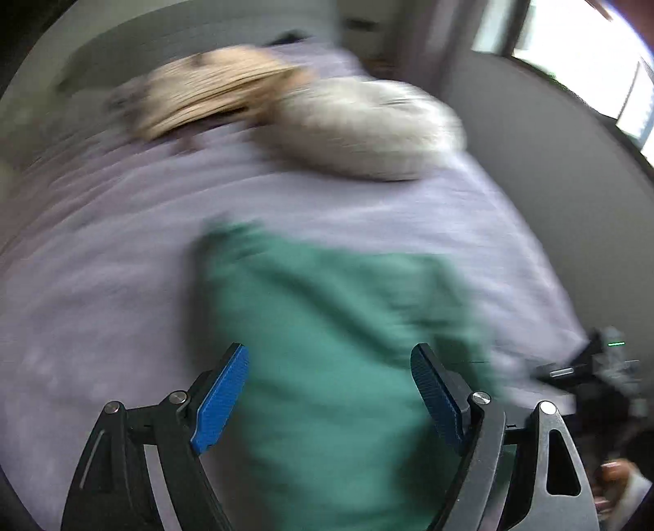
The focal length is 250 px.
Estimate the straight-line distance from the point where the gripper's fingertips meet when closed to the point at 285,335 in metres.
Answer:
0.082

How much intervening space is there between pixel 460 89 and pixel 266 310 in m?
1.326

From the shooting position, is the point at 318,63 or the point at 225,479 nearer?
the point at 225,479

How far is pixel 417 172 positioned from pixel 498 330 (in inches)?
11.84

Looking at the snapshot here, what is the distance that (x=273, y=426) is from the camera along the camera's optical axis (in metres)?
0.159

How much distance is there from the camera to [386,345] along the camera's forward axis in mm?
222

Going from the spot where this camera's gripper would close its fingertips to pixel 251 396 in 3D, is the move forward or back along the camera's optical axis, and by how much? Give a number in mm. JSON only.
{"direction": "forward", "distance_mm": 41}

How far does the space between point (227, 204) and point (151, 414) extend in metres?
0.338

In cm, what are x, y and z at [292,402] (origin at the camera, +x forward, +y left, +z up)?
(17.2, 2.8, -9.4)

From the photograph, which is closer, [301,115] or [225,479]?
[225,479]

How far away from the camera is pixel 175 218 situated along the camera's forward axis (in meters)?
0.319

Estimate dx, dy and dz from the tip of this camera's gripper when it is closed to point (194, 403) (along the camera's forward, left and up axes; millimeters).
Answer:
(-61, 46, -8)

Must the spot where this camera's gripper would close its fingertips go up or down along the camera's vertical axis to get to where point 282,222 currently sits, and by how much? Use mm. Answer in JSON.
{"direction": "up", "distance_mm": 112}

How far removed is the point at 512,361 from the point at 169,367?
1.390ft

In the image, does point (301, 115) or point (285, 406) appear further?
point (301, 115)

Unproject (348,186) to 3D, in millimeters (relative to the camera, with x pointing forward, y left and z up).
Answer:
(398, -33, 155)

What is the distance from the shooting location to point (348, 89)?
1.309 ft

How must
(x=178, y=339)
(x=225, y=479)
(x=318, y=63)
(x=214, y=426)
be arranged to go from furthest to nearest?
1. (x=318, y=63)
2. (x=178, y=339)
3. (x=225, y=479)
4. (x=214, y=426)

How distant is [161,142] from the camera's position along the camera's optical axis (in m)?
0.430

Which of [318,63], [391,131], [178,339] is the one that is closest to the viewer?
[178,339]

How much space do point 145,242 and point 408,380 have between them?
38.0cm

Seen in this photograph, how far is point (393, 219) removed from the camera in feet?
1.201

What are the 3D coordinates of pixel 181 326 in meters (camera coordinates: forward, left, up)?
(0.241, 0.165, -0.054)

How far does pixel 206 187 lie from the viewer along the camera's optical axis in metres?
0.361

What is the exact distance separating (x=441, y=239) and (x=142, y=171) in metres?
0.576

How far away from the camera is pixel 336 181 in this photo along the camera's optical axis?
401mm

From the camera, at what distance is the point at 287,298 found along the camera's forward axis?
0.725ft
